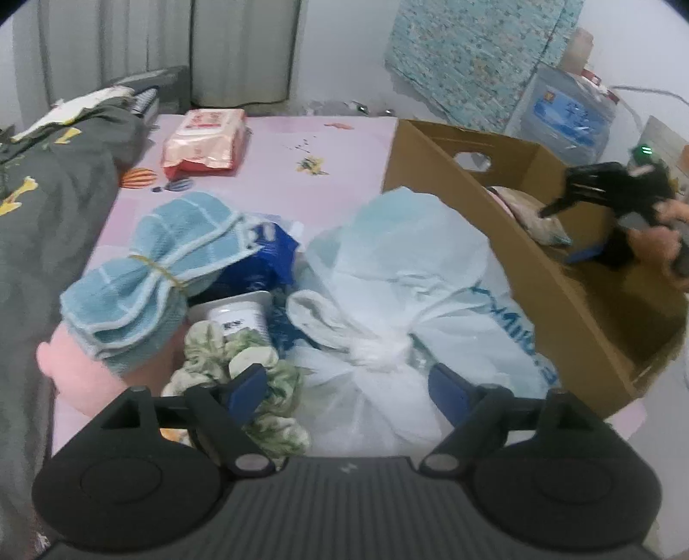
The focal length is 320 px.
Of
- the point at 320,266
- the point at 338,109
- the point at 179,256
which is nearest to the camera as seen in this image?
the point at 179,256

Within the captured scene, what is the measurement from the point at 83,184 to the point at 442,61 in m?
1.644

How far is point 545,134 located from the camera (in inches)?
26.94

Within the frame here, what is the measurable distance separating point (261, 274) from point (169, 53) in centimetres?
237.0

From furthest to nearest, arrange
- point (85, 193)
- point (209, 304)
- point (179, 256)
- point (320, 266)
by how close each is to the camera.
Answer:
point (85, 193)
point (320, 266)
point (209, 304)
point (179, 256)

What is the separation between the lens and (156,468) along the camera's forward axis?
50 millimetres

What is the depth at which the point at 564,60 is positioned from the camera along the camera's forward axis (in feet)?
1.809

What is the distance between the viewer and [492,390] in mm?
94

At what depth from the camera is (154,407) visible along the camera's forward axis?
77mm

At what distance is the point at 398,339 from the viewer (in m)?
0.170

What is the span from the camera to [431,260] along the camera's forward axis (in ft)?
0.626

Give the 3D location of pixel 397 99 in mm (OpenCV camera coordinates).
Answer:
(311, -1247, 1797)

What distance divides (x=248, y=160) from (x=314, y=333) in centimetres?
36.9

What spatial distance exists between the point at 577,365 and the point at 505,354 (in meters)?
0.072

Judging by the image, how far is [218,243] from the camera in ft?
0.616

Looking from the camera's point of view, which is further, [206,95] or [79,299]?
[206,95]

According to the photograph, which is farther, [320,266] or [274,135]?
[274,135]

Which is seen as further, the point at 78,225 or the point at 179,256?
the point at 78,225

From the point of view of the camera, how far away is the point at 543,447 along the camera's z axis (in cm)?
5.7

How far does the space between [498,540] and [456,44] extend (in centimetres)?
172.7

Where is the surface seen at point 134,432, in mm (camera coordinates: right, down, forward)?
(-54, 35, 61)

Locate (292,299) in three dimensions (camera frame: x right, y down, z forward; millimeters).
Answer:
(-40, 5, 220)

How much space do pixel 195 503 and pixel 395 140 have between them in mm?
405
